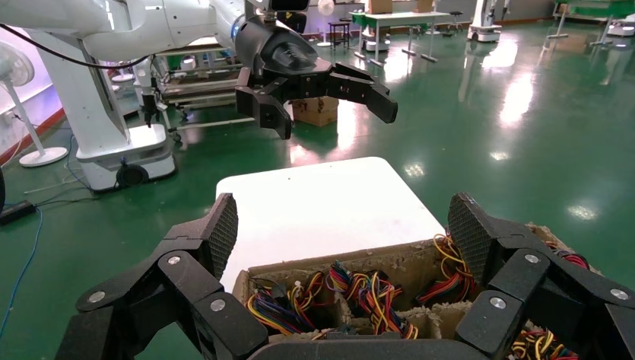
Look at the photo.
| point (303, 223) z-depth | 3 ft |
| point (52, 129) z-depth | 10 ft |
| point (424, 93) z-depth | 11 ft |
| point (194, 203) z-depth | 6 ft |
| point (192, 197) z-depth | 7 ft |
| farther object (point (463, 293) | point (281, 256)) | Point (281, 256) |
